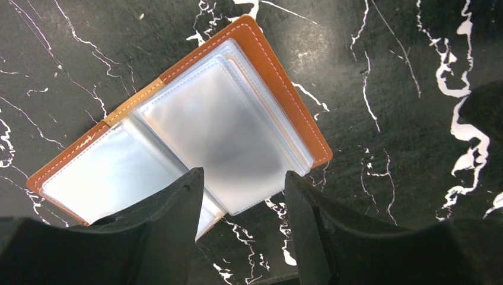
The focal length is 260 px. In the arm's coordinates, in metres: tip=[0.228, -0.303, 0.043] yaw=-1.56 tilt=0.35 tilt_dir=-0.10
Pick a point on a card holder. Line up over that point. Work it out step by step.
Card holder: at (219, 118)
Where the gripper would land: (242, 164)
Gap right in the image ~ -0.013 m
Gap up in the image ~ 0.031 m
Image right, in the arm's axes = (cos(yaw), sin(yaw)) = (cos(-1.56), sin(-1.56)) = (0.011, -1.000)
Image up, in the arm's axes = (-sin(yaw), cos(yaw)) = (1.000, 0.011)
Move = gap right * image right + gap up * image up = -0.013 * (0.011, -1.000) + 0.031 * (1.000, 0.011) = (0.031, 0.013) m
Goal = tip + move = (0.228, -0.303) + (0.031, 0.013) = (0.259, -0.290) m
Distance to move = sqrt(0.031**2 + 0.013**2) = 0.034 m
Lined up before moving (within 0.02 m)? 0.034 >= 0.02, so no
